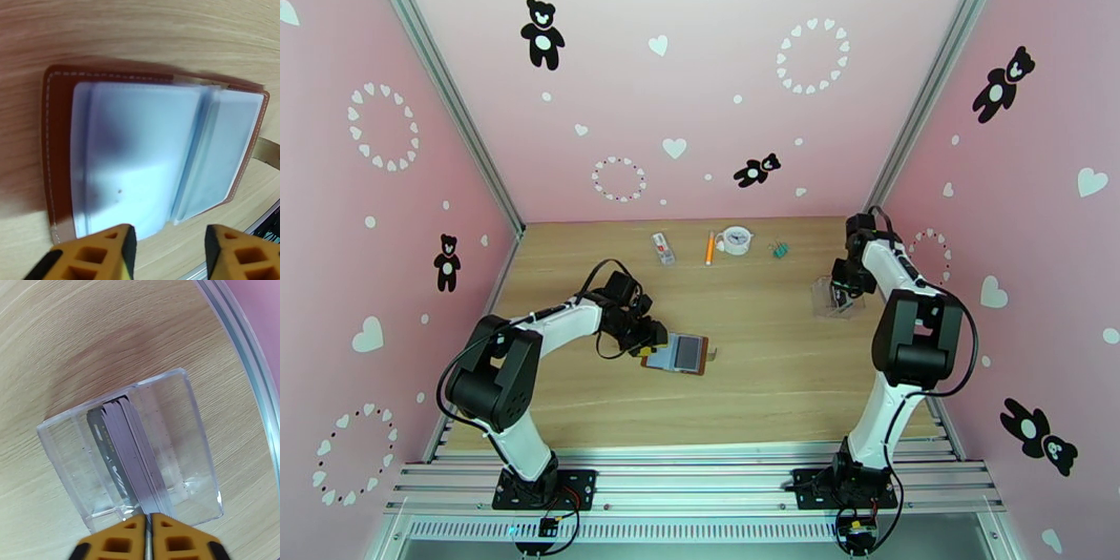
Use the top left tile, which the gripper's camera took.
For alignment with the pockets at pixel (146, 170), the direction of travel is left.
To aim directly at the pockets at pixel (146, 170), the end effector must shift, in its own camera frame, up.
